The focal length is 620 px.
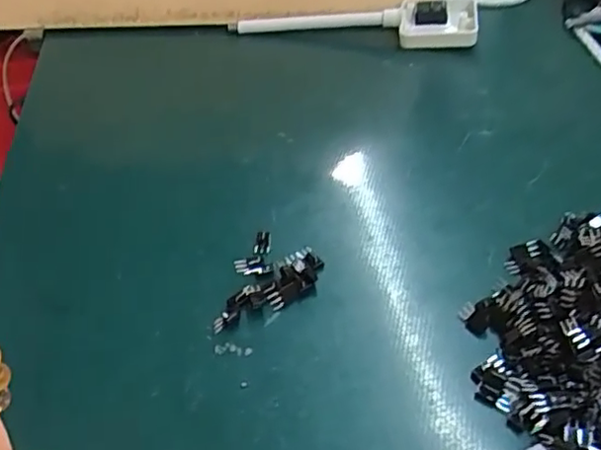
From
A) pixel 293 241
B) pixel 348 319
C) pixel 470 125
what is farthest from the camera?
pixel 470 125

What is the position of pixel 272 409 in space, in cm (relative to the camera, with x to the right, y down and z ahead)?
(-0.9, 6.1, 20.3)

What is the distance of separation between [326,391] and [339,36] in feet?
0.896

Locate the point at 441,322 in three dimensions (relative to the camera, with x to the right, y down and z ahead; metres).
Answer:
(0.052, 0.036, 0.230)

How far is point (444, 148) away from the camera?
1.016 ft

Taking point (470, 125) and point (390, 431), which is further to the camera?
point (470, 125)

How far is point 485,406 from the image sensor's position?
20.3cm

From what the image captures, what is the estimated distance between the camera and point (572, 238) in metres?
0.252

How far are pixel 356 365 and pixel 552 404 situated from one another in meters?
0.063

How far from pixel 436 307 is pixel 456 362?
0.98 inches

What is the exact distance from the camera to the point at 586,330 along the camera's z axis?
206 mm

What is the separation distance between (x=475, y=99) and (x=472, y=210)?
0.096 m

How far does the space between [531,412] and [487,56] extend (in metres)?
0.252

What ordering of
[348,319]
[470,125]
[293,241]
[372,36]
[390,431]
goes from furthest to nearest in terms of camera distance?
[372,36] > [470,125] > [293,241] > [348,319] > [390,431]

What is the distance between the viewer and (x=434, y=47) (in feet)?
1.268

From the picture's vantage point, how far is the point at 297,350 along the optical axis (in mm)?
219

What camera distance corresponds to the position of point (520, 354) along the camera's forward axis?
21.1cm

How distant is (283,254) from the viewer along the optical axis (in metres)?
0.257

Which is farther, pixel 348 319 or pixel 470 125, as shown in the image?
pixel 470 125

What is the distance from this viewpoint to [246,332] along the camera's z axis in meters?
0.227

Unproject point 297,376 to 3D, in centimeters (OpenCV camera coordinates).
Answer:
(-0.1, 5.2, 21.1)

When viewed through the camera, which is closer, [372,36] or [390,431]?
[390,431]

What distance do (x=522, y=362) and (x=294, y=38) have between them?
0.920 ft
